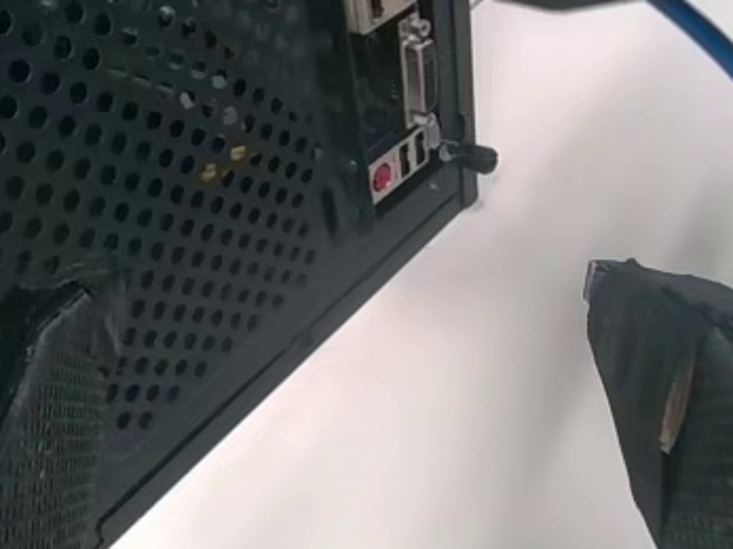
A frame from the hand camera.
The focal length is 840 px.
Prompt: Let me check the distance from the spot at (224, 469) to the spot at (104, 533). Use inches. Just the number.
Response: 1.6

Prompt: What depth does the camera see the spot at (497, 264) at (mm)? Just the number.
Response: 301

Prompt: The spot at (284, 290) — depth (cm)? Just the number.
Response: 24.9

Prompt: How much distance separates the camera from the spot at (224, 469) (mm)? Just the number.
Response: 248

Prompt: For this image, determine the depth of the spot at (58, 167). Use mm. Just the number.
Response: 169

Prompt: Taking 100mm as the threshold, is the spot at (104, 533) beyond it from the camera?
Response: Yes.

